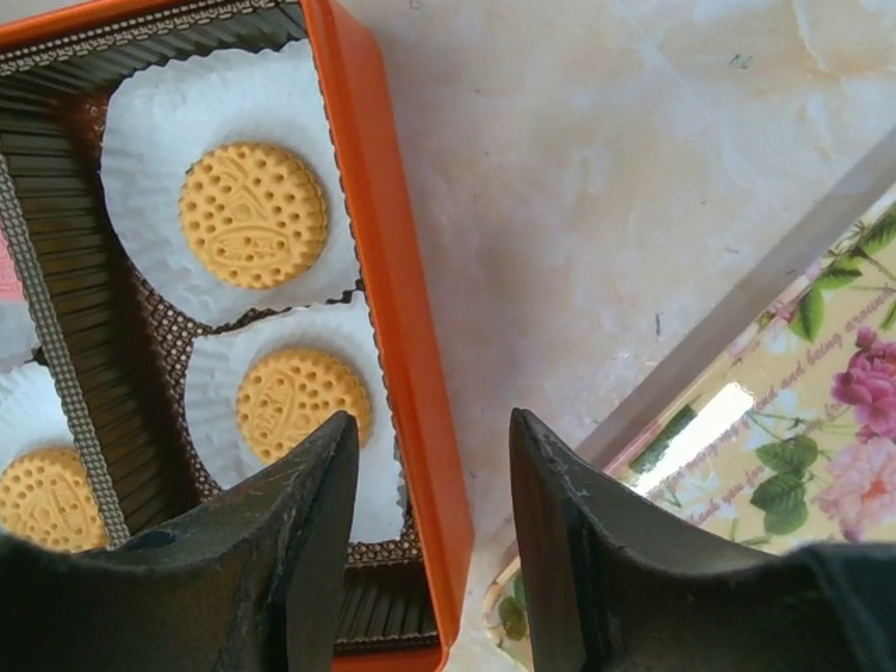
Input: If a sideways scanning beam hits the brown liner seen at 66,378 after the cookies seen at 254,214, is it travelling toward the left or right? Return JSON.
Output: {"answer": "left"}
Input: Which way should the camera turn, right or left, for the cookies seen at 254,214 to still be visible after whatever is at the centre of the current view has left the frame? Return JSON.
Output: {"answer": "left"}
